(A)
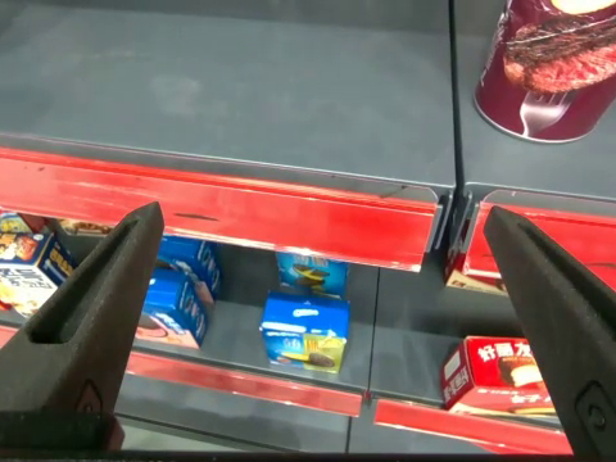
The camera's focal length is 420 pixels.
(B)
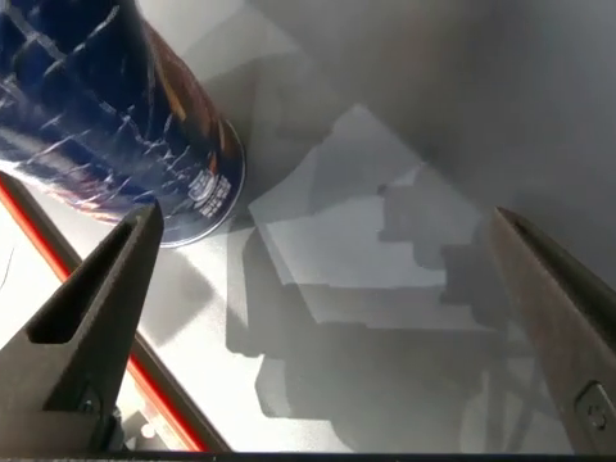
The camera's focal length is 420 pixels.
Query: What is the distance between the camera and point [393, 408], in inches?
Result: Depth: 6.8 inches.
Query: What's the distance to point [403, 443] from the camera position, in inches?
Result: That's 6.7 inches.
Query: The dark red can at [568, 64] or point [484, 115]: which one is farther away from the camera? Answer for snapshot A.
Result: Point [484, 115] sits farther back.
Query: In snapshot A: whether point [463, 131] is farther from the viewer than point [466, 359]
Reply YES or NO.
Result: NO
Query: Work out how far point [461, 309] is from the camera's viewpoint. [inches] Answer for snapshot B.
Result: Roughly 7.2 inches.
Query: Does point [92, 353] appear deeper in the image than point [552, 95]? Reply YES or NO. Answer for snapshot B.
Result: NO
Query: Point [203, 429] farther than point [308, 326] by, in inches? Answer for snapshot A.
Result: It's 23.1 inches deeper.
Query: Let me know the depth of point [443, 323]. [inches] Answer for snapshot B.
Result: 7.1 inches.
